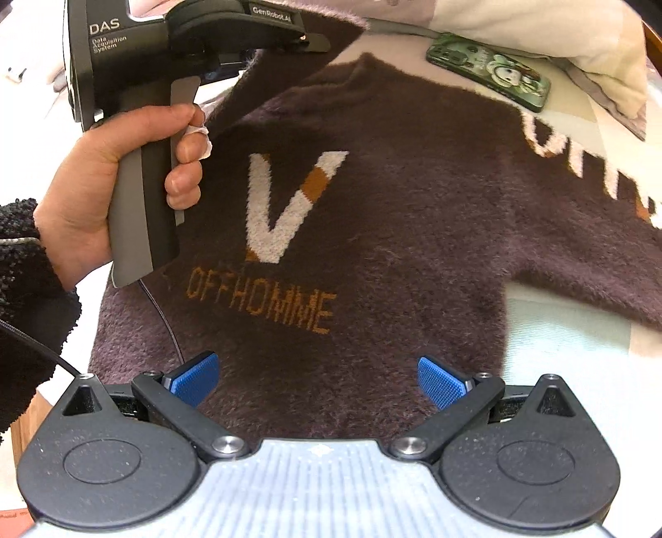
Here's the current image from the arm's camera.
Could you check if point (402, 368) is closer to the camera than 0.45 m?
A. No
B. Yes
B

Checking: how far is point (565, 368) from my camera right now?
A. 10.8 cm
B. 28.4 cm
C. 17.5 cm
C

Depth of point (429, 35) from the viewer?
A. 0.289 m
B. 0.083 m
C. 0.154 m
A

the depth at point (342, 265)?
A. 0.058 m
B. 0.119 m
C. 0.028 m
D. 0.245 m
D

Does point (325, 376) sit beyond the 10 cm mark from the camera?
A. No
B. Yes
B

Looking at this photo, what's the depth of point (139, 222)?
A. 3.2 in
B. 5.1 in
B

